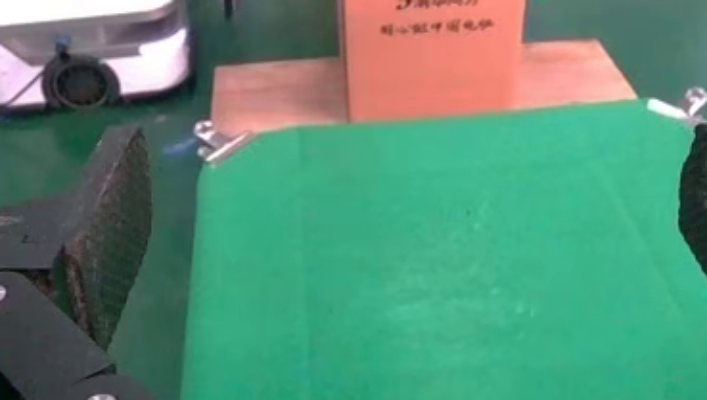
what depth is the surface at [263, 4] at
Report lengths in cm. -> ~234.2 cm
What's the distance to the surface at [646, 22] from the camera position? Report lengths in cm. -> ~208.0 cm
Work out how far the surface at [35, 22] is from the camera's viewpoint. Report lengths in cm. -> ~185.9 cm
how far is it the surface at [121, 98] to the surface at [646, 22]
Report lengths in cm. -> ~133.0 cm
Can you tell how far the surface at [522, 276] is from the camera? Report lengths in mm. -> ~738 mm
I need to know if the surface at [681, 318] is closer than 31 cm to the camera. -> no
